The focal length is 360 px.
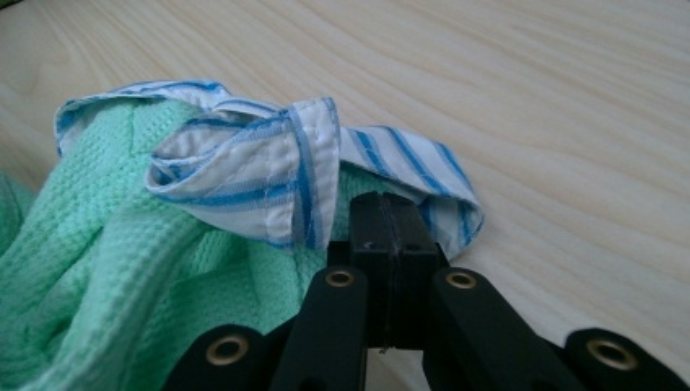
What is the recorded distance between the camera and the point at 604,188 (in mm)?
122

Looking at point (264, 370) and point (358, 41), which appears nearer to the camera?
point (264, 370)

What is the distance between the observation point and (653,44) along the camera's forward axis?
0.157 metres

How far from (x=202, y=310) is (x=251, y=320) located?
0.013m

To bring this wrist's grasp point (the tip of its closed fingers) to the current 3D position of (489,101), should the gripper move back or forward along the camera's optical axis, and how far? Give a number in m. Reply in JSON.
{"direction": "forward", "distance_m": 0.034}

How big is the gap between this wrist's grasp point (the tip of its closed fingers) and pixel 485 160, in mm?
52

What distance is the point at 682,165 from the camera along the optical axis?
12.5 cm

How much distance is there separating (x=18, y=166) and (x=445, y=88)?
0.182 meters

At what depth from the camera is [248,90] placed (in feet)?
0.523

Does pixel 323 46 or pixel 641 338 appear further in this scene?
pixel 323 46

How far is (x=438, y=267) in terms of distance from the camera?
7.3 cm

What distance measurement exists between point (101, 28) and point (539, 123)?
228 millimetres

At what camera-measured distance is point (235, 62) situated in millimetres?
170

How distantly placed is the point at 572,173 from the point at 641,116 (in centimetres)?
4.3

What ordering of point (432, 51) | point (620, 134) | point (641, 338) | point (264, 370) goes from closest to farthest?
point (264, 370) < point (641, 338) < point (620, 134) < point (432, 51)

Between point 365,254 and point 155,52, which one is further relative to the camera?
point 155,52

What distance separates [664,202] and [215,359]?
0.144 meters

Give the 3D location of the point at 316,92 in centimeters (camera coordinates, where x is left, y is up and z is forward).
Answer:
(1.2, 4.5, 15.6)

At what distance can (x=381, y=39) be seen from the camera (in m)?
0.171

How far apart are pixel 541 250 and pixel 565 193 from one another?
25mm

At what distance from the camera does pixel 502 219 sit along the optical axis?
4.69 inches

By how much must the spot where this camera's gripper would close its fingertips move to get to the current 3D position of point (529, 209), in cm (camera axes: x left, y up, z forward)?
(-5.4, 0.2, 0.8)

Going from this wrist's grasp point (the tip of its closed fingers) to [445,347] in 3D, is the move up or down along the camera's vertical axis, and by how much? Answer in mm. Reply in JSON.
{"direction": "down", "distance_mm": 21}

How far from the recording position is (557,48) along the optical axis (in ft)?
0.525

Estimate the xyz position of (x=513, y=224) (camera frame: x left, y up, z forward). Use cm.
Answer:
(-5.7, -1.0, 11.8)

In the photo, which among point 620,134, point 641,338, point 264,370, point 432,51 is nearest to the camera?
point 264,370

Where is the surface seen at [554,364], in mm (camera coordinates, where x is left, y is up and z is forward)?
(-29, -23, 49)
